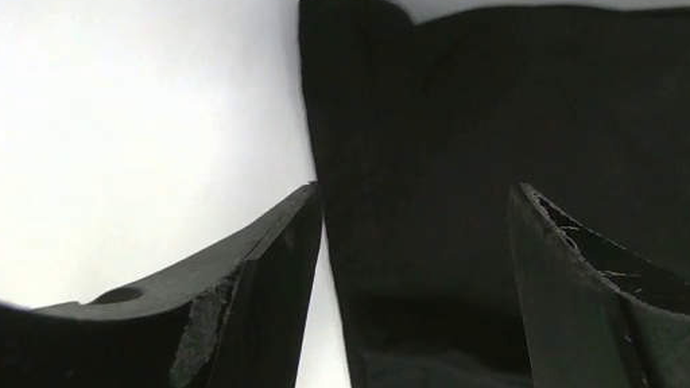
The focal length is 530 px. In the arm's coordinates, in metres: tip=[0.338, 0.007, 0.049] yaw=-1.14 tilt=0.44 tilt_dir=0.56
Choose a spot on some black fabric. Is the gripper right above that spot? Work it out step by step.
Black fabric: at (679, 130)
Spot straight below the gripper: (417, 150)
Gap right in the picture: about 0.082 m
Gap up in the picture: about 0.010 m
Picture right, in the arm's axes = (cos(yaw), sin(yaw)) = (cos(-1.14), sin(-1.14)) = (0.418, -0.909)
Picture up, in the arm's axes = (-sin(yaw), cos(yaw)) = (0.909, 0.418)
Move = gap right * picture right + gap up * picture up = 0.082 * (0.418, -0.909) + 0.010 * (0.909, 0.418) = (0.043, -0.070) m
New position = tip + move = (0.338, 0.007) + (0.043, -0.070) = (0.381, -0.063) m
Distance to move = sqrt(0.043^2 + (-0.070)^2) = 0.082 m
Lined up (within 0.02 m)? 0.082 >= 0.02, so no
